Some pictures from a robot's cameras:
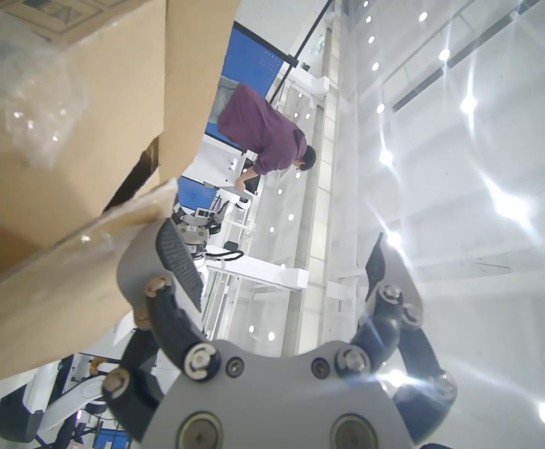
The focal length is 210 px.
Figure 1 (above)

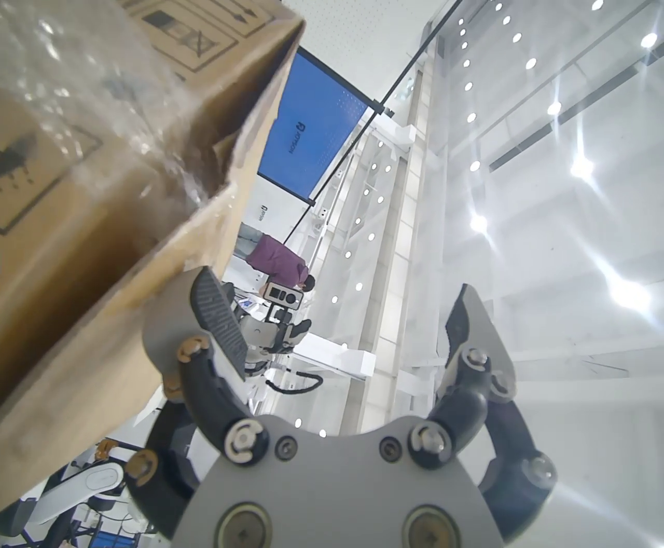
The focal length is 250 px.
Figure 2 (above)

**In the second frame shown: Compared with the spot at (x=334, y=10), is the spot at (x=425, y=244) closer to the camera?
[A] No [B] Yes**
A

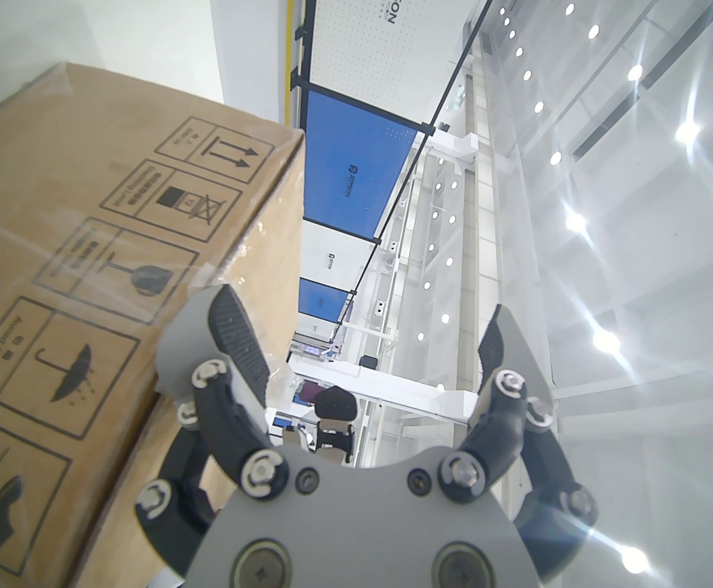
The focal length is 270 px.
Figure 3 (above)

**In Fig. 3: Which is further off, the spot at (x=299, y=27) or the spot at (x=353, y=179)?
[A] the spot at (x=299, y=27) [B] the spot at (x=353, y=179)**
B

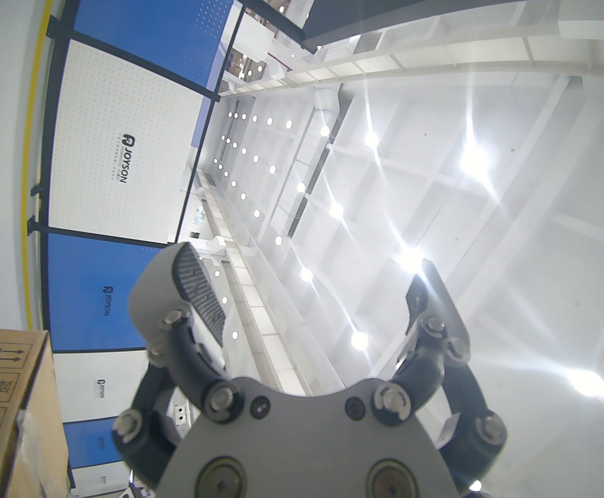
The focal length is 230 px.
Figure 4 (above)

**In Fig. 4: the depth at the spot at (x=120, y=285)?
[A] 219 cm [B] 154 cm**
A

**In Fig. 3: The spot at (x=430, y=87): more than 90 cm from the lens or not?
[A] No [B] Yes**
B

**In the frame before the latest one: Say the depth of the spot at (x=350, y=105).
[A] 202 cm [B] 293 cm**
A

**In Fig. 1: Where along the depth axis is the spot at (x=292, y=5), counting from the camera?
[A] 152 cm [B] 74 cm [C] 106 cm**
A

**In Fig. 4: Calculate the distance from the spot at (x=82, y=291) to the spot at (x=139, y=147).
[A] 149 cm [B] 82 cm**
A

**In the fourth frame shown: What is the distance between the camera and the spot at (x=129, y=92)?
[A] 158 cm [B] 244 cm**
A

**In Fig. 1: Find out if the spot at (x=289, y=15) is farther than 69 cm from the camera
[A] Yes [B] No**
A

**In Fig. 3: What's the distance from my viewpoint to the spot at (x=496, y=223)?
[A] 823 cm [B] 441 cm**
A

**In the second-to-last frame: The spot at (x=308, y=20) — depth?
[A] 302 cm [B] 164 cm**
B

